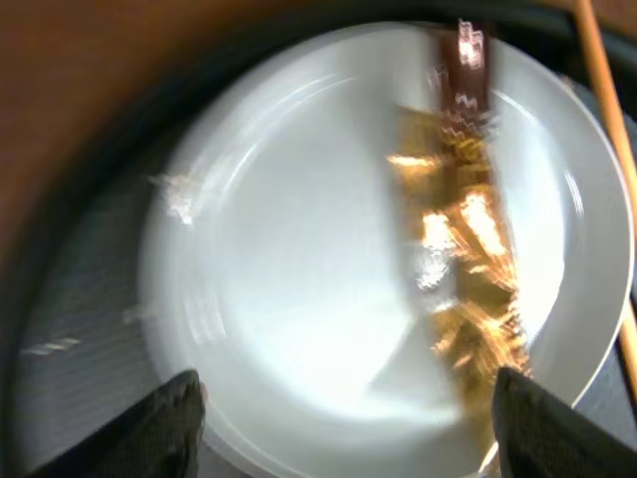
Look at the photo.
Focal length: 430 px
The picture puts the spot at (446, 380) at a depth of 196 mm.
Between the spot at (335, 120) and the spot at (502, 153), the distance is 74 mm.
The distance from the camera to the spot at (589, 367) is 181 mm.
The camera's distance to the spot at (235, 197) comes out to 172 mm.
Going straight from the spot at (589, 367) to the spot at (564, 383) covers 13 mm.
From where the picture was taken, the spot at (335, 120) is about 171 mm away.
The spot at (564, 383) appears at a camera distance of 186 mm.
